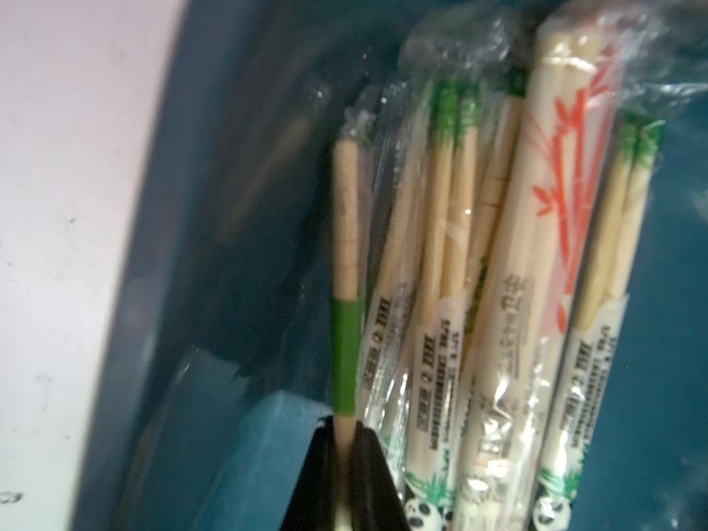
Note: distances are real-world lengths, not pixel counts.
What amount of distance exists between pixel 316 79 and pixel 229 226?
0.142 feet

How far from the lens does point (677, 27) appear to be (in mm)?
74

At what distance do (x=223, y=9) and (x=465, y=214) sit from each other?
75 mm

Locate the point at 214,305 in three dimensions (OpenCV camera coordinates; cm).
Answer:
(-4.2, 1.1, 10.1)

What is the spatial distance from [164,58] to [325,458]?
0.100 metres

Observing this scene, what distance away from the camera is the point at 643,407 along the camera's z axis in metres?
0.108

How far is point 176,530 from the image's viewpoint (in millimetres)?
124

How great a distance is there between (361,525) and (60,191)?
0.361 feet

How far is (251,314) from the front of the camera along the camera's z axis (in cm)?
10.2

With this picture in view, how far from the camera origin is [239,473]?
0.382 feet

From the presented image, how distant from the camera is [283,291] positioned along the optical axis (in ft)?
0.327

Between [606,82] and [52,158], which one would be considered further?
[52,158]

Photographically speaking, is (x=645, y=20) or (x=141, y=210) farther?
(x=141, y=210)

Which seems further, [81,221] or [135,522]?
[135,522]

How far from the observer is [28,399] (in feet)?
0.365

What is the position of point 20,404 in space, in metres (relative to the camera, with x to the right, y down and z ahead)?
(-0.113, 0.044, 0.112)

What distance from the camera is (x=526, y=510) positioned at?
10.9cm
